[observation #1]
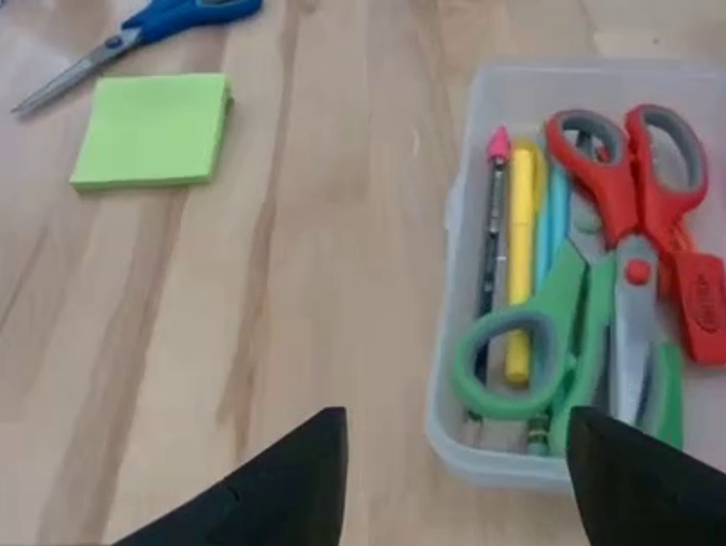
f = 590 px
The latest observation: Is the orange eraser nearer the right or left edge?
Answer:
Right.
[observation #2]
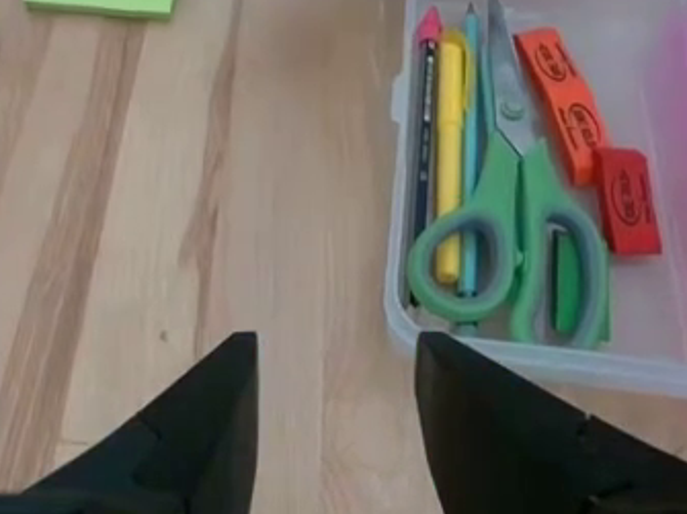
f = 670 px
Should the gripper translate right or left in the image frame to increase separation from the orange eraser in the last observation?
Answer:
Left.
